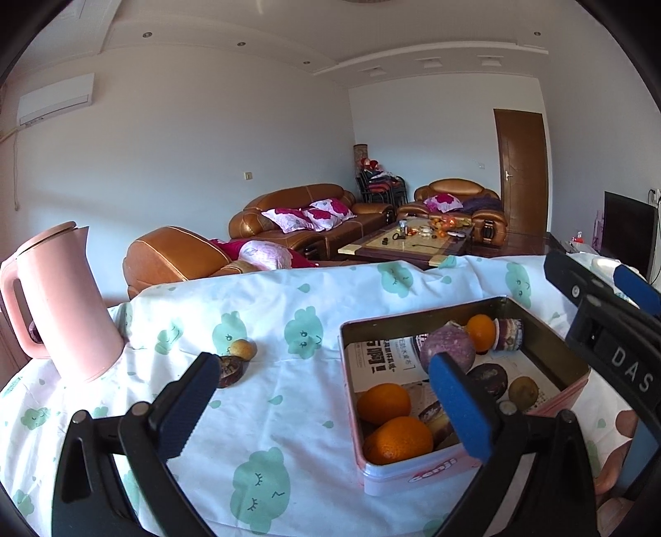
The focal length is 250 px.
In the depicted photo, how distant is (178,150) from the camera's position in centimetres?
191.3

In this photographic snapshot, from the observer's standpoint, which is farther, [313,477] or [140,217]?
[140,217]

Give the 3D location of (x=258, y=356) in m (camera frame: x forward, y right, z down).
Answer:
(0.274, -0.073, 0.085)

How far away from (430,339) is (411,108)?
183.00 inches

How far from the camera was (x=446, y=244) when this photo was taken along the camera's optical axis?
1616mm

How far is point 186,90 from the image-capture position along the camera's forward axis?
1.752m

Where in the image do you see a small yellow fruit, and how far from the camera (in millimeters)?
(243, 349), 261 millimeters

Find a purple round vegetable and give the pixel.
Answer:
(444, 349)

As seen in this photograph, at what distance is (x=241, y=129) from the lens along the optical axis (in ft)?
7.944

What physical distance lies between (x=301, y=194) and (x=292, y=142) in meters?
0.823

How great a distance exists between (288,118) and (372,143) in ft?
5.958

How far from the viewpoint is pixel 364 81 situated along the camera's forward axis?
3442 millimetres

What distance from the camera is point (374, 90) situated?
357.6cm

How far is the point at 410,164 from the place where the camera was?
12.634 feet

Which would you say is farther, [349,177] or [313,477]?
[349,177]

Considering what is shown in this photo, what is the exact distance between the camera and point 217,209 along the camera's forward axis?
2.422m

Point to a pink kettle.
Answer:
(57, 306)

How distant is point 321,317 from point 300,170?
3403 mm

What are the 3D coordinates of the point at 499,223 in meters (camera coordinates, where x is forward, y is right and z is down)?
(2.557, 2.228, -0.742)

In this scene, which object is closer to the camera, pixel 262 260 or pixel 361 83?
pixel 262 260

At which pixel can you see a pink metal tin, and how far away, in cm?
(417, 479), 11.1 cm
